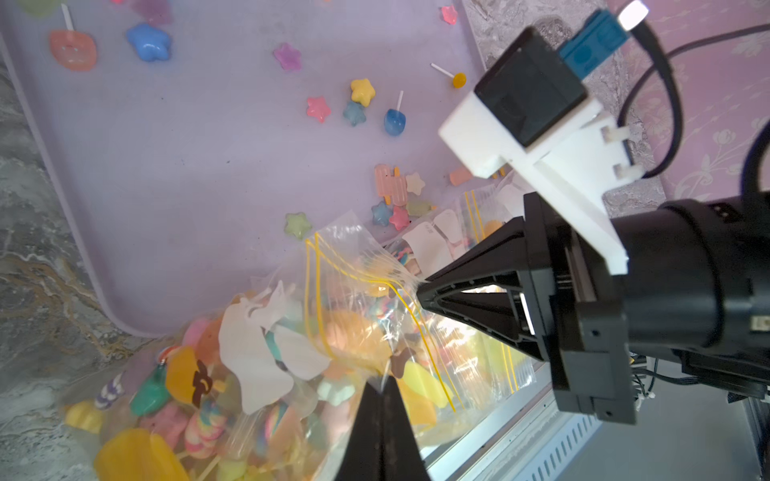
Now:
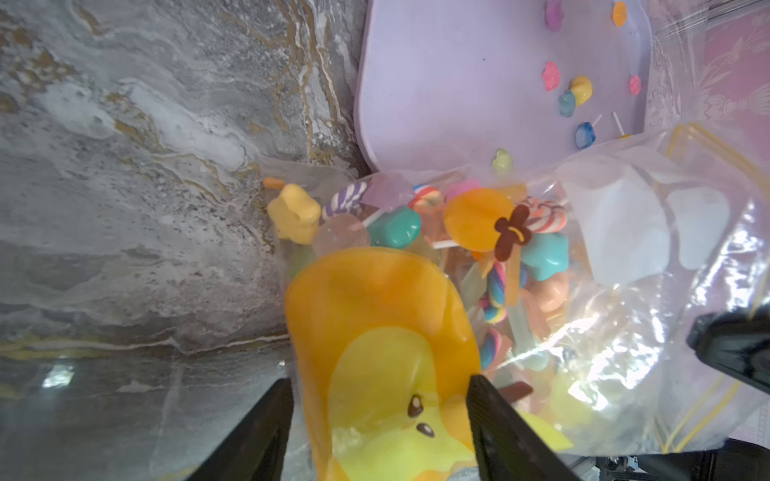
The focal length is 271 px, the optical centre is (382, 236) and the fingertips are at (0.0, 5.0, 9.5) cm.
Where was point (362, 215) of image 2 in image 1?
[126, 398]
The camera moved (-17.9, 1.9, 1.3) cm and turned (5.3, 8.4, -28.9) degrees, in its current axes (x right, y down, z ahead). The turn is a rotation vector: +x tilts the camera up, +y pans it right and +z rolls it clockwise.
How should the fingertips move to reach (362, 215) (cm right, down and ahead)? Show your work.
In image 1: (126, 398)
Lens distortion: small
Without the rotation = (126, 398) rotated by (-5.3, -8.4, 28.9) degrees = (-46, 274)
Disparity in x = -46 - 362 = -408 px
Pixels from centre = -46 - 382 = -428 px
Depth = (focal length · move right - pixels from centre · move ahead) / disparity = (271 · (-17.9) - (-428) · 1.3) / (-408) = (-4850.9 - (-556.4)) / (-408) = -4294.5 / (-408) = 10.5 cm
Right of the camera = (x - centre x) · depth / focal length = (362 - 382) · 10.5 / 271 = -0.8 cm
Down from the camera = (y - centre y) · depth / focal length = (215 - 236) · 10.5 / 271 = -0.8 cm
Offset = (right, down, depth) - fingertips = (-0.8, -0.8, 10.5) - (0.0, 5.0, 9.5) = (-0.8, -5.8, 1.0) cm
Between the fingers? no
